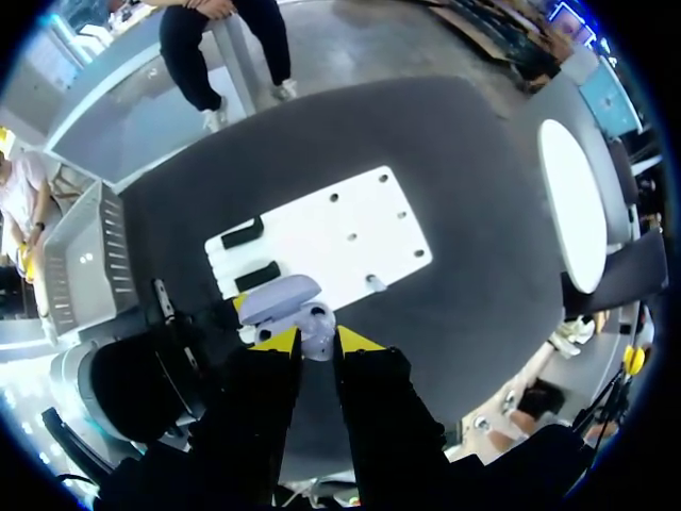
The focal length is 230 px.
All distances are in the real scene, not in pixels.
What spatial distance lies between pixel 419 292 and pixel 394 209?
0.126m

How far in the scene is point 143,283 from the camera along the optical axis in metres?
0.285

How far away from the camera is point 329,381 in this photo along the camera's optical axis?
0.930 feet

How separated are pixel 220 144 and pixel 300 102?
155 mm

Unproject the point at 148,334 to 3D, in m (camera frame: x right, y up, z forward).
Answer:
(-0.130, -0.063, 0.116)

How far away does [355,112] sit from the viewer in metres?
0.333

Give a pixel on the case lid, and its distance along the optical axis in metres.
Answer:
(279, 299), 0.109 metres

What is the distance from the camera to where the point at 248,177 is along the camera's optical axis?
313mm

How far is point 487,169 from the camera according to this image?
1.083 ft

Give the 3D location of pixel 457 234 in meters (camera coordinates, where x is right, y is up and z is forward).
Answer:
(0.205, 0.022, 0.315)

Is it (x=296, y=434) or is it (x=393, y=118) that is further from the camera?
(x=393, y=118)

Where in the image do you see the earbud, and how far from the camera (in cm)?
(316, 317), 11.1 cm

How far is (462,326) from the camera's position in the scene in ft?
0.982

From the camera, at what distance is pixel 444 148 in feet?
1.088

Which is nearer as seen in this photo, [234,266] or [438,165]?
[234,266]

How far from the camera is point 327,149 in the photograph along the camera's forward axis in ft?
1.059

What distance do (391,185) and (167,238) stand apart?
1.177 feet

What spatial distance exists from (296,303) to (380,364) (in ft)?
0.180

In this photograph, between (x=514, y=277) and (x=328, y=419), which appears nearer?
(x=328, y=419)
